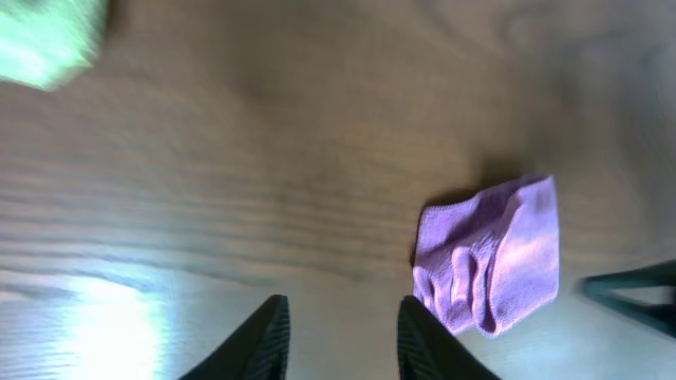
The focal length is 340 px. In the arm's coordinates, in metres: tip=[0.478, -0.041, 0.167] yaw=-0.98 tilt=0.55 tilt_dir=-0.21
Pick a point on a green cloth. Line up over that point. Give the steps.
Green cloth: at (50, 27)
Going straight down, the gripper lands at: (243, 215)
Gap right in the image ≈ -0.097 m
Gap up in the image ≈ 0.105 m
Image right, in the arm's axes = (cos(yaw), sin(yaw)) = (cos(-0.98), sin(-0.98)) = (0.557, -0.830)
Image up, in the arm's axes = (-sin(yaw), cos(yaw)) = (0.830, 0.557)
Move = gap right × image right + gap up × image up = -0.097 × (0.557, -0.830) + 0.105 × (0.830, 0.557) = (0.033, 0.139) m
New position = tip + move = (0.478, -0.041) + (0.033, 0.139) = (0.511, 0.098) m
Distance to move = √(0.033² + 0.139²) = 0.143 m
Lined up to begin with (within 0.02 m)? 0.143 ≥ 0.02, so no
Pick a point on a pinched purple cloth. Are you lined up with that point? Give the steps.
Pinched purple cloth: at (487, 249)
Going straight down, the gripper lands at: (243, 215)
Gap right in the image ≈ 0.203 m
Gap up in the image ≈ -0.035 m
Image right, in the arm's axes = (cos(yaw), sin(yaw)) = (cos(-0.98), sin(-0.98)) = (0.557, -0.830)
Image up, in the arm's axes = (-sin(yaw), cos(yaw)) = (0.830, 0.557)
Move = gap right × image right + gap up × image up = 0.203 × (0.557, -0.830) + (-0.035) × (0.830, 0.557) = (0.084, -0.188) m
New position = tip + move = (0.478, -0.041) + (0.084, -0.188) = (0.562, -0.229) m
Distance to move = √(0.084² + (-0.188)²) = 0.206 m
Lined up (within 0.02 m)? 0.206 ≥ 0.02, so no
